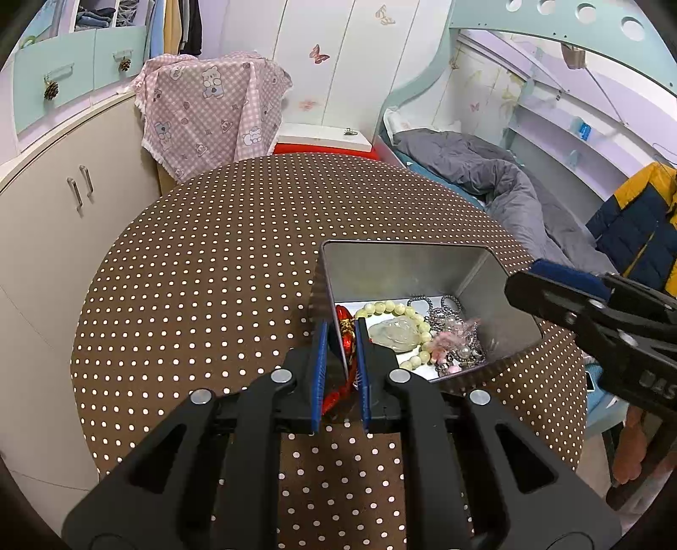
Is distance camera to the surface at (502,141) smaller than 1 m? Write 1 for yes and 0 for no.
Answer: 0
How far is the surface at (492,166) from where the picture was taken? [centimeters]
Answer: approx. 102.5 cm
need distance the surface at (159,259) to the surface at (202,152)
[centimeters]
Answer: approx. 88.0 cm
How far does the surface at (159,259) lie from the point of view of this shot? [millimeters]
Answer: approx. 195 mm
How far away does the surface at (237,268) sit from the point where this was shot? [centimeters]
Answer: approx. 21.1 cm
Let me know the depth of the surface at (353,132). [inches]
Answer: approx. 60.2 in
